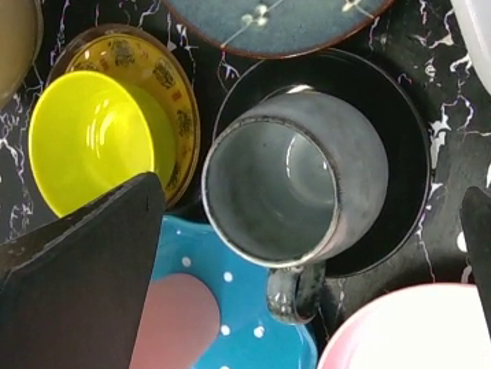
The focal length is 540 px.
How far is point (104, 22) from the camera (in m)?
0.42
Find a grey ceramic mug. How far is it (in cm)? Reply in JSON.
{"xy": [296, 172], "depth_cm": 36.2}
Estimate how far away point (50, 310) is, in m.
0.09
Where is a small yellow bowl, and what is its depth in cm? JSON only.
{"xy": [102, 133], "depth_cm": 41.2}
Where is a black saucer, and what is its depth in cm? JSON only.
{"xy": [344, 76], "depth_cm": 32.9}
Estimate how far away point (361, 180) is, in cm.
27.6
